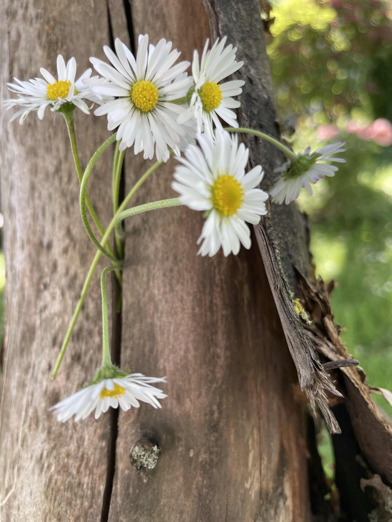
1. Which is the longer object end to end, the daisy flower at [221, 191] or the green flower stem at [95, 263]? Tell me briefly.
The green flower stem, by longest dimension.
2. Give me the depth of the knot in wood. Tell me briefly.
Looks like 5.5 in.
